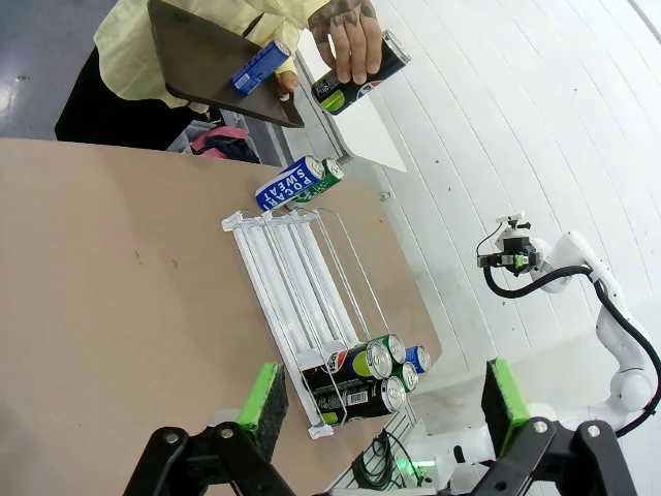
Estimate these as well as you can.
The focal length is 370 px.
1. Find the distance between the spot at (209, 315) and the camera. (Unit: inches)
19.4 in
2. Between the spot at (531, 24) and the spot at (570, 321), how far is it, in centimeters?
169.2 cm
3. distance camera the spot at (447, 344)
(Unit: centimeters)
211.8 cm
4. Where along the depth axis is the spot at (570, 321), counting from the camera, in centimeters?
170.4 cm
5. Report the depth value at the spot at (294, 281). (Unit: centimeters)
66.4 cm
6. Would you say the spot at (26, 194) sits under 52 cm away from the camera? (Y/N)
Y
